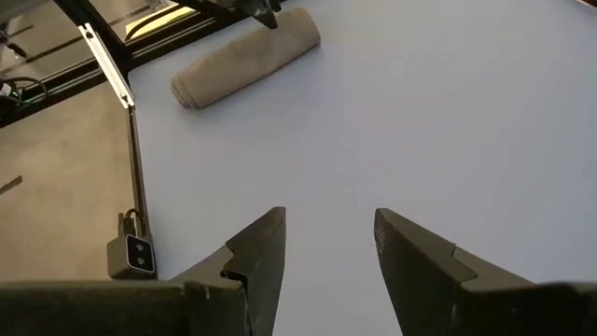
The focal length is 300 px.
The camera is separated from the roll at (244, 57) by 50.2 cm.
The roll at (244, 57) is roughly 7.6 cm across.
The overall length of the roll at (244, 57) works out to 26.4 cm.
